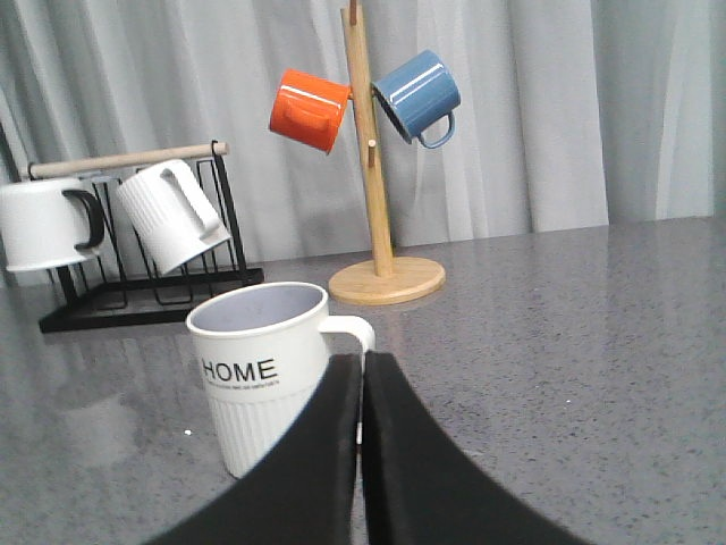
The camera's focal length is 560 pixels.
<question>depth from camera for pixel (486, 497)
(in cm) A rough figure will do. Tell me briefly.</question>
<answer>Pixel (486, 497) is at a depth of 7 cm.</answer>
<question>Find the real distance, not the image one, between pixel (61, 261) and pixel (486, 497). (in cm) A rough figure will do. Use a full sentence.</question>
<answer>A straight line from pixel (61, 261) to pixel (486, 497) would be 65 cm long.</answer>
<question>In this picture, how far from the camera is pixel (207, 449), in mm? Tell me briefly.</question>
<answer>Measured from the camera, pixel (207, 449) is 369 mm away.</answer>
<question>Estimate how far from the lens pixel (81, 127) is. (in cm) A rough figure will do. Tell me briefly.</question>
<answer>Measured from the camera, pixel (81, 127) is 81 cm away.</answer>
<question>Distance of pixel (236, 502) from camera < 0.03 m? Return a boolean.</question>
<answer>False</answer>
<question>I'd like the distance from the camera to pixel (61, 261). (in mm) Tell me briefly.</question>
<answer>The camera sees pixel (61, 261) at a depth of 616 mm.</answer>
